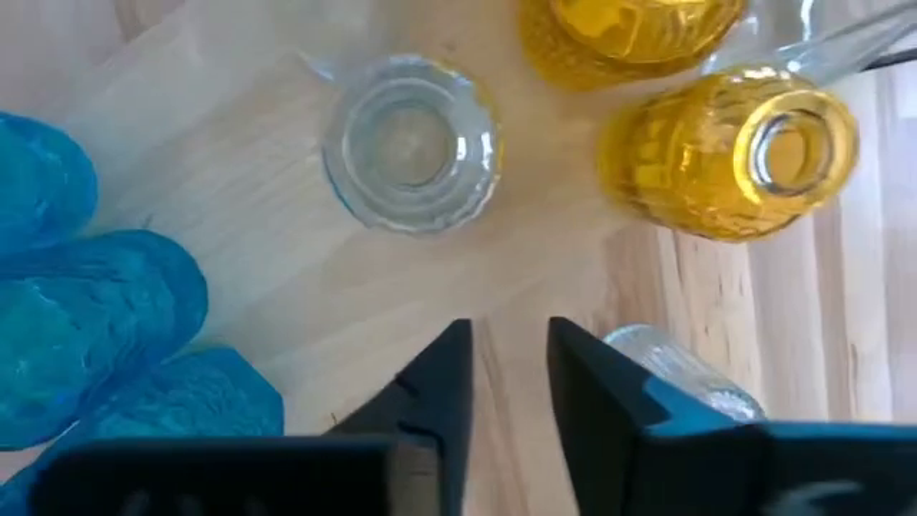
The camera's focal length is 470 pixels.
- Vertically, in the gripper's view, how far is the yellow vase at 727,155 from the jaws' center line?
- Up: 1.4 inches
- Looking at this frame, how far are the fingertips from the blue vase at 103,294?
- 6.0 inches
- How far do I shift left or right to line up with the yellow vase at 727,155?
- Right: 2.7 inches
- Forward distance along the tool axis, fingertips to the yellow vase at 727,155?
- 1.8 inches
